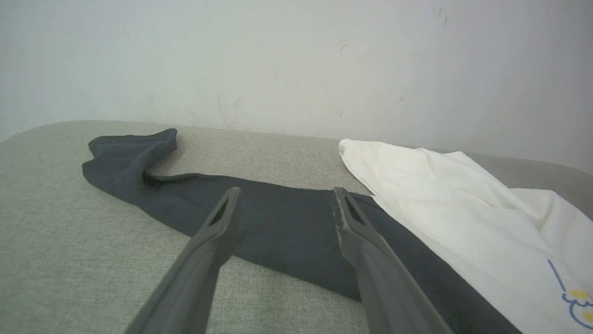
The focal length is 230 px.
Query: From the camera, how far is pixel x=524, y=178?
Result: About 0.345 m.
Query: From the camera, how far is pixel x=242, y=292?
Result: About 0.152 m.
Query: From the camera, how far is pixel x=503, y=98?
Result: About 0.509 m.
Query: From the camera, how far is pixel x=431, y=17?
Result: About 0.411 m.
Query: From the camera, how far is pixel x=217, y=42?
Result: About 0.426 m.
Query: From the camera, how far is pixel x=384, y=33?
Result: About 0.425 m.
